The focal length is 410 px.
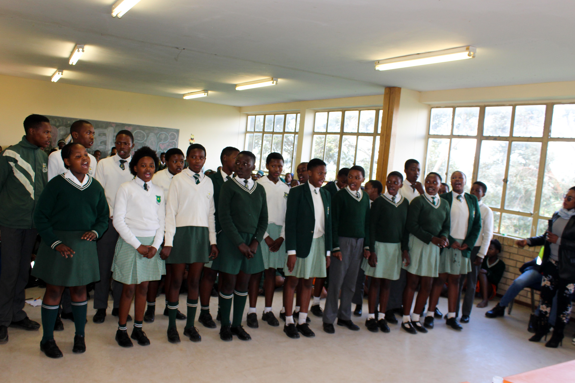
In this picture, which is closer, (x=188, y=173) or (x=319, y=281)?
(x=188, y=173)

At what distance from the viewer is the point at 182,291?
505 centimetres

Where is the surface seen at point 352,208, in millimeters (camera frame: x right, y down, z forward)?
(671, 176, 4188)

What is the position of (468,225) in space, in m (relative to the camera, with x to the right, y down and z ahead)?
(2.13, 0.40, 4.80)

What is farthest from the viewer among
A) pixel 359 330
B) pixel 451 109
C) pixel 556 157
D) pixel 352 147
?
pixel 352 147

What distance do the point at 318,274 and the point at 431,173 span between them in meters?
1.87

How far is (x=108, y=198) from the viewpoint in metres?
3.78

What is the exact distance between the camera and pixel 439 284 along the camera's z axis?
475 cm

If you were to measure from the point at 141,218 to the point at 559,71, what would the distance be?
5961mm

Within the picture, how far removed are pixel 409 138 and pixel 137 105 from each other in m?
9.28

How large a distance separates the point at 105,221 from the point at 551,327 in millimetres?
4880

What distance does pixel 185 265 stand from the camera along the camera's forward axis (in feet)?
12.2

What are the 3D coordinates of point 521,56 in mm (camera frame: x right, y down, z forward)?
(3032, -1752, 5255)

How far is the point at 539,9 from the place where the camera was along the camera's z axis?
3.72 meters

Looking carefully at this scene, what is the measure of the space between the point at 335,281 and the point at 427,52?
3.48 metres

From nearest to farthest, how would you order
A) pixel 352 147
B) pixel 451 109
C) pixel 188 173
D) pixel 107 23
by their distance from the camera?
pixel 188 173 → pixel 107 23 → pixel 451 109 → pixel 352 147

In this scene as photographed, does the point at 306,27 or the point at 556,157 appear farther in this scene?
the point at 556,157

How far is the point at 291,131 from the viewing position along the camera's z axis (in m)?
12.9

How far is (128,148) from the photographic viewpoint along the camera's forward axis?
3891 millimetres

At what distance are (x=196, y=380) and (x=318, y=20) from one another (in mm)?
3869

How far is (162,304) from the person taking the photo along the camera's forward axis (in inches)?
180

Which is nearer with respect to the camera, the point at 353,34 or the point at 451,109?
the point at 353,34

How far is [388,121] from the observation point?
825 centimetres
